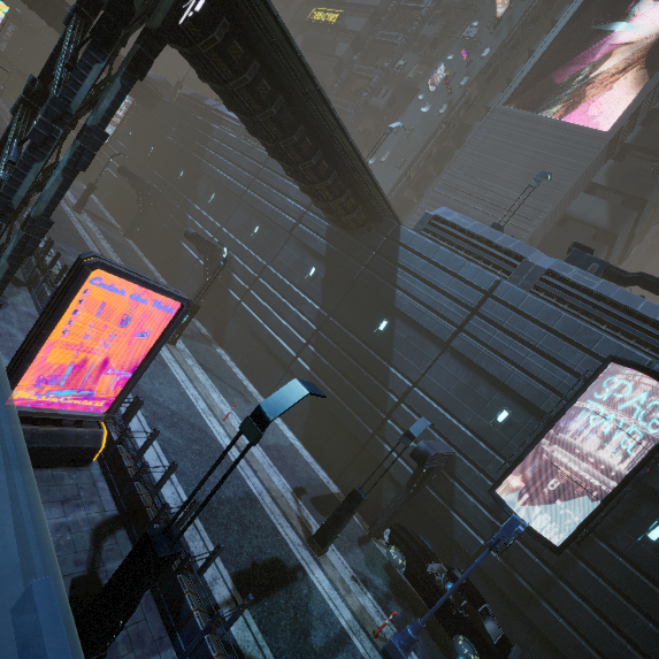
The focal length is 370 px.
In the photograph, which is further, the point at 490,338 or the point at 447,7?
the point at 447,7

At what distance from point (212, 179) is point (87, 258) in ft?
81.0

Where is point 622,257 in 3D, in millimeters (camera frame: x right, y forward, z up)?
(27458, 35517, 6714)

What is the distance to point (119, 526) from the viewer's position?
8.01 m

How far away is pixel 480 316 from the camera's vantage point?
1634cm

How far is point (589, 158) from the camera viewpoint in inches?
1048

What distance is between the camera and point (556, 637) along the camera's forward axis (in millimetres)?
12074

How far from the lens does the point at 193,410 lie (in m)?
14.4

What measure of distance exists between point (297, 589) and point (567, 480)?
1016 cm

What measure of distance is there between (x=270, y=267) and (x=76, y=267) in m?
16.5

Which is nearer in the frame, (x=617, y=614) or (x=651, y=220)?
(x=617, y=614)

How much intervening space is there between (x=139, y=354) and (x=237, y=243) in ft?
57.5

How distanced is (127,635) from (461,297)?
618 inches

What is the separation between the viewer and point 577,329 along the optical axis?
1430 centimetres

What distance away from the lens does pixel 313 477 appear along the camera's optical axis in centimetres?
1625

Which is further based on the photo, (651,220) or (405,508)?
(651,220)

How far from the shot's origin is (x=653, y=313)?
45.7ft

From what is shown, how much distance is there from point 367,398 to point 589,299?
9.96 meters

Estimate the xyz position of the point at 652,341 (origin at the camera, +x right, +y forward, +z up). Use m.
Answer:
(11.57, 13.52, -0.44)

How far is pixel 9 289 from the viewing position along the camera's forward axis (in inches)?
516

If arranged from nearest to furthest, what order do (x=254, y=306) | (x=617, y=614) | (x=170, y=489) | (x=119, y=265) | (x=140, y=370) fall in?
(x=119, y=265), (x=140, y=370), (x=170, y=489), (x=617, y=614), (x=254, y=306)

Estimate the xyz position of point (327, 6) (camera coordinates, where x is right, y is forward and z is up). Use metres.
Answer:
(-0.34, 43.75, 37.35)

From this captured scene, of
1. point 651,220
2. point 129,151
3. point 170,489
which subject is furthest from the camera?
point 651,220
